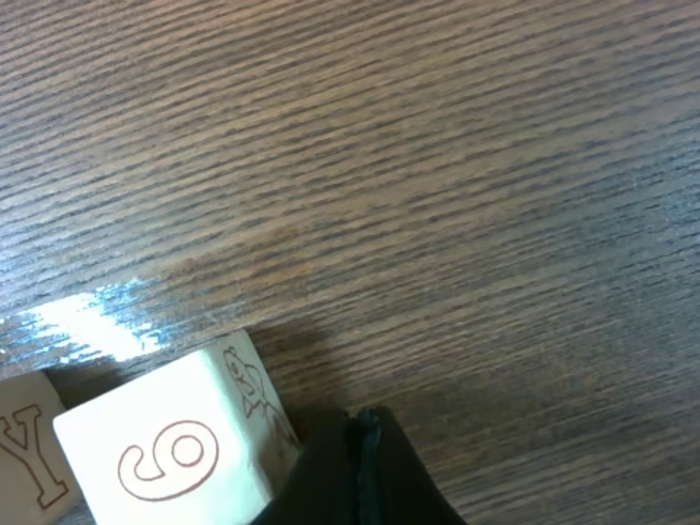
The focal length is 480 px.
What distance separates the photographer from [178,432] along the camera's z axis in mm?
79

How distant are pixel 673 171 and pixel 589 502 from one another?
0.262ft

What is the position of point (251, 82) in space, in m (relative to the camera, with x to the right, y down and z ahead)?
(-0.023, -0.043, 0.113)

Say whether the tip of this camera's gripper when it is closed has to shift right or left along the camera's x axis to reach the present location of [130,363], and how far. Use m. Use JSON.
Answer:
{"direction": "left", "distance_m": 0.053}

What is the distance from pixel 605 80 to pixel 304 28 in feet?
0.239

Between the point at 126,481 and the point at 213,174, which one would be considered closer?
the point at 126,481

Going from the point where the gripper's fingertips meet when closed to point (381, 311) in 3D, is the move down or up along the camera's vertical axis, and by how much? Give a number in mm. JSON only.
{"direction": "up", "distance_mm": 22}

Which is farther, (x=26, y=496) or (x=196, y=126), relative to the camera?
(x=196, y=126)

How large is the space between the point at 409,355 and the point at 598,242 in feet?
0.169

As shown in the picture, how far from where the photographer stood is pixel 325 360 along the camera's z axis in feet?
0.361

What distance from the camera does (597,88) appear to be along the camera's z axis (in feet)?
0.362

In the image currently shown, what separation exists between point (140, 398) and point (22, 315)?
2.15 inches

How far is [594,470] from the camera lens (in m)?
0.107

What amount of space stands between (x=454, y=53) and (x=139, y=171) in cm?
8.0

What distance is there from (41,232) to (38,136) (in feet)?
0.076

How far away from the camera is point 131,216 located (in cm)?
11.3

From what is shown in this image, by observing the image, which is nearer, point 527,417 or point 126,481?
point 126,481

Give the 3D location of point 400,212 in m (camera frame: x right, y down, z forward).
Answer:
(0.012, -0.012, 0.111)

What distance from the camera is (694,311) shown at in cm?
10.8

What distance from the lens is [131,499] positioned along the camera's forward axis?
0.079 meters

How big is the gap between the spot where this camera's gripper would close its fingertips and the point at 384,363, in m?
0.019

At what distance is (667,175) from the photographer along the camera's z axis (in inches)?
4.29

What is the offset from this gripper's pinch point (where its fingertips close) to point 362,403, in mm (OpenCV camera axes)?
(1, -1, 14)

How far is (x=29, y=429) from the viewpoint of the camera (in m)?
0.098

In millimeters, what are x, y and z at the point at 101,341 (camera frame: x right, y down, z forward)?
(-58, 19, 112)
